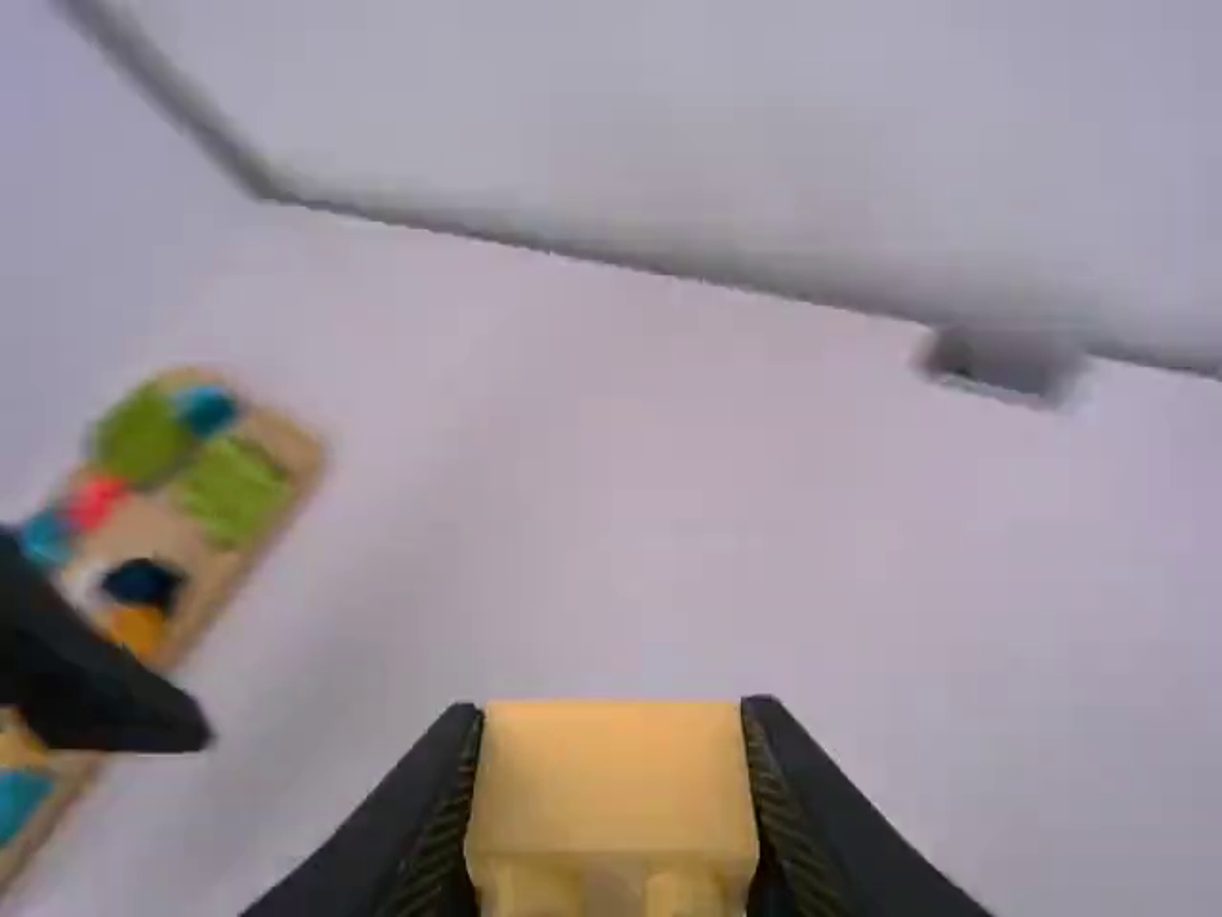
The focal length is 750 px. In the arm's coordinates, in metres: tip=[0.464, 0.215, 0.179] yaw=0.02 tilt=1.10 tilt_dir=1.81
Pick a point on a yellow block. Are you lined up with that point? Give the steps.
Yellow block: pixel (611, 784)
Going straight down, the gripper lands at: (618, 741)
Gap right in the image ~ 0.003 m
Gap up in the image ~ -0.007 m
Image right, in the arm's axes = (cos(yaw), sin(yaw)) = (cos(0.02), sin(0.02)) = (1.000, 0.020)
Image up, in the arm's axes = (-sin(yaw), cos(yaw)) = (-0.020, 1.000)
Move = gap right * image right + gap up * image up = 0.003 * (1.000, 0.020) + (-0.007) * (-0.020, 1.000) = (0.003, -0.007) m
Target = tip + move = (0.464, 0.215) + (0.003, -0.007) = (0.467, 0.208) m
Distance to move = sqrt(0.003**2 + (-0.007)**2) = 0.008 m
Lined up (within 0.02 m)? 0.008 < 0.02, so yes
